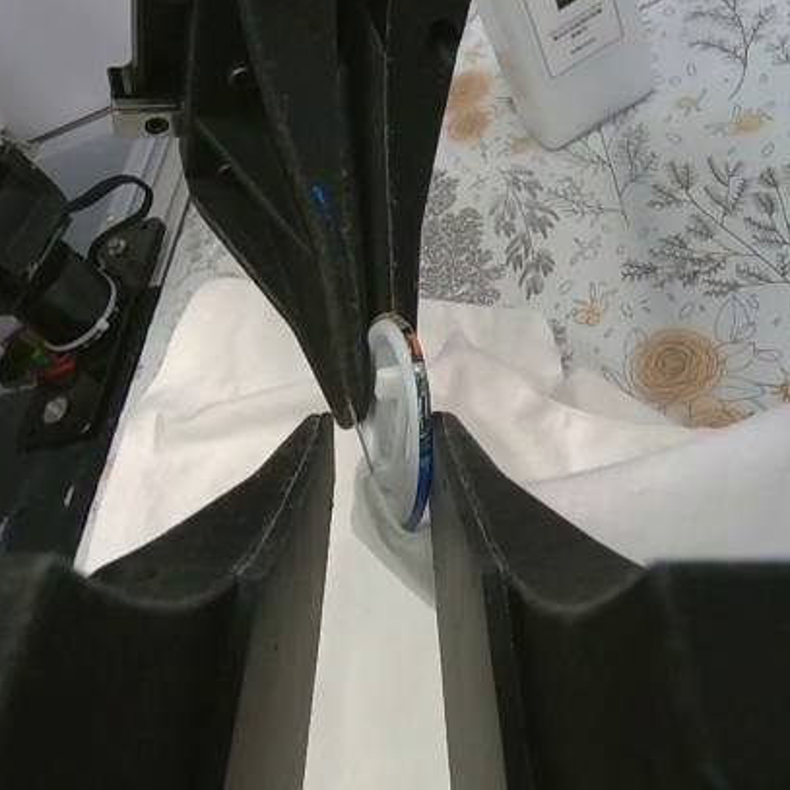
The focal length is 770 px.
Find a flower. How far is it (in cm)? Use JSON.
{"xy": [678, 367], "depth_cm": 34.2}
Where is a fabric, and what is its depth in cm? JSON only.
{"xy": [781, 484], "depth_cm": 25.7}
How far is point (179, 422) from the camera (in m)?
0.444
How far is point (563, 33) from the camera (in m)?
0.405
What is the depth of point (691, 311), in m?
0.356
